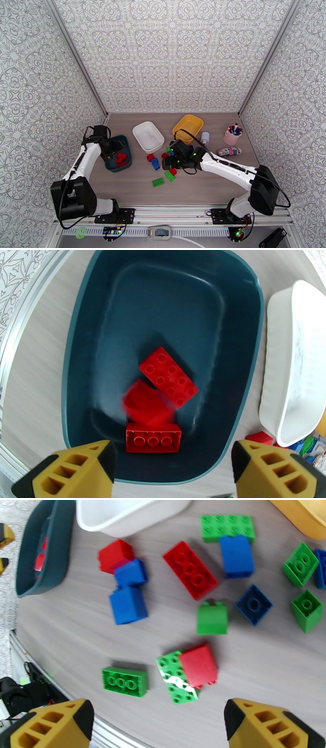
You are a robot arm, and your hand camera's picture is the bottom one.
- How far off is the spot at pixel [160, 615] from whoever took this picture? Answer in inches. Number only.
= 8.4
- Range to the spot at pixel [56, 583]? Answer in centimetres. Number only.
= 26.6
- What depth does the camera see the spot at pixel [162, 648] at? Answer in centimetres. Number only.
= 21.5
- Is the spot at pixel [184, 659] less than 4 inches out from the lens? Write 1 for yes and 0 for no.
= 0
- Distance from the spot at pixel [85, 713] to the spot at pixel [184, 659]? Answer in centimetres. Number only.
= 11.6
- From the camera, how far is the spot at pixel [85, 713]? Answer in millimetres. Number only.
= 81
